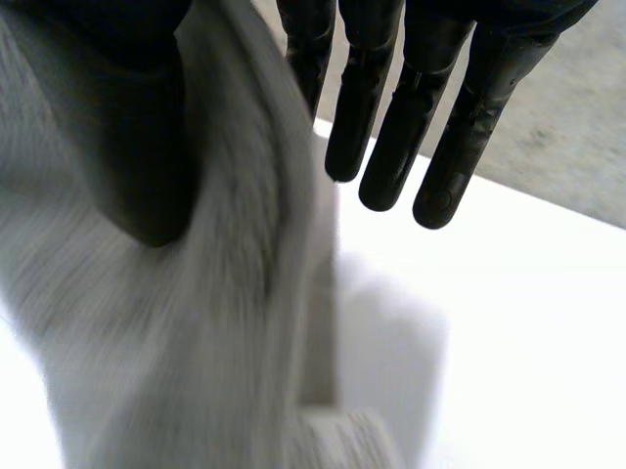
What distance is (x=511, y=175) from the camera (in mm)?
530

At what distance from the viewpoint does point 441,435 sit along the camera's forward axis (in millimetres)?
248

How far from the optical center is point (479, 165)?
1.793ft

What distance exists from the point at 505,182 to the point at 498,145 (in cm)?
5.3

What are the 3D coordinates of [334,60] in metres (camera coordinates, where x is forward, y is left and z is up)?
(0.607, -0.039, 0.271)

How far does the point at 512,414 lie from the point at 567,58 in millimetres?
430

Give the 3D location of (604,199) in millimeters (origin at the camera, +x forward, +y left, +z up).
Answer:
(485, -376, 40)

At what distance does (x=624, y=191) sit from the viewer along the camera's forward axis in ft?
1.552

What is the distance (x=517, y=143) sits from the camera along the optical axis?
0.515m

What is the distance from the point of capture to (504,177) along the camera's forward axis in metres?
0.535

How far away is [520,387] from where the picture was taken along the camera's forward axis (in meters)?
0.272

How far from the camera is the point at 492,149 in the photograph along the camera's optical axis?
1.745 feet

